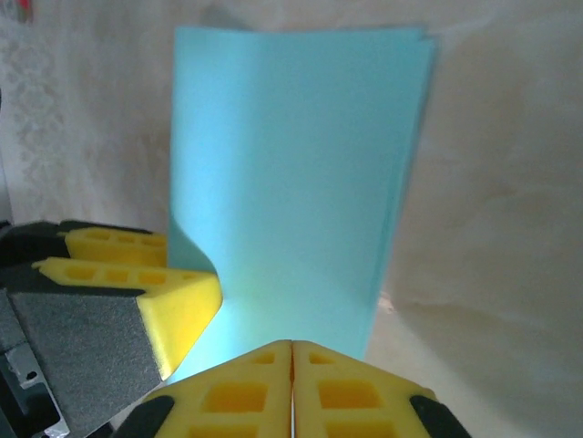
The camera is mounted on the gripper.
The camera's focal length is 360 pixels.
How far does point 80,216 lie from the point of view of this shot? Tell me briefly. Point 80,216 lies at roughly 29.3 centimetres from the camera.
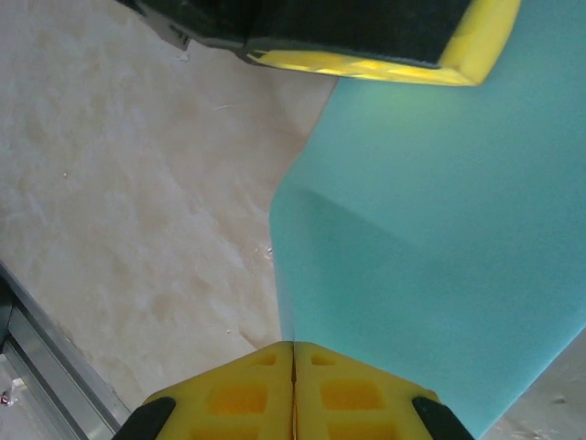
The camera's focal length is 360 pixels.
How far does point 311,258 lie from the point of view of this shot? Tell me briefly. Point 311,258 lies at roughly 13.4 centimetres from the camera.
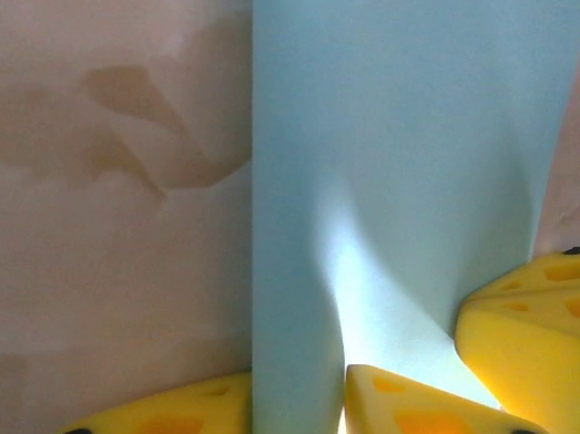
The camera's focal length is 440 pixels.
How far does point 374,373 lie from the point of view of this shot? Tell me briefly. Point 374,373 lies at roughly 8.4 centimetres from the camera.
